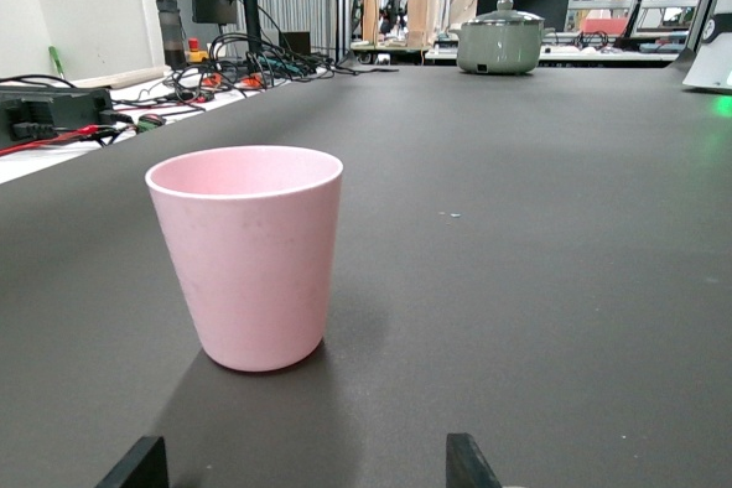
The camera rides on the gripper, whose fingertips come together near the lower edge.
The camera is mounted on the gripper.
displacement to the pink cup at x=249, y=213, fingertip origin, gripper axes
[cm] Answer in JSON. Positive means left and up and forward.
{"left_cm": 2.0, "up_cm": 8.7, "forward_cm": 0.6}
